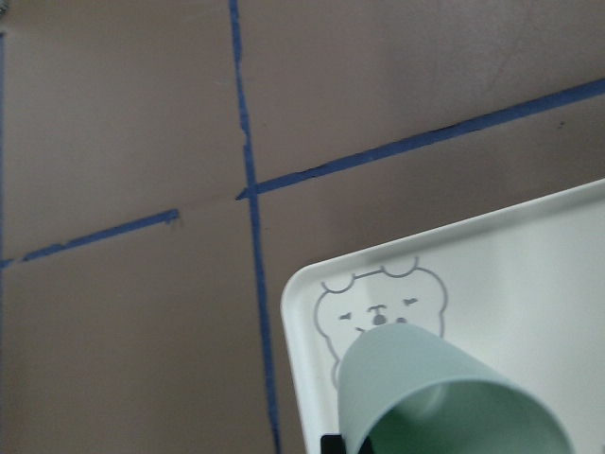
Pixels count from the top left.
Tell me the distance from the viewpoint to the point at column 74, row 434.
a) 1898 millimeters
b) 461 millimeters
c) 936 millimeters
b
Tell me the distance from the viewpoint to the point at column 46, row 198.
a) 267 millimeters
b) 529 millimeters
b
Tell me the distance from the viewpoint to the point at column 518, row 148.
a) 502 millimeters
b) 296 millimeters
b
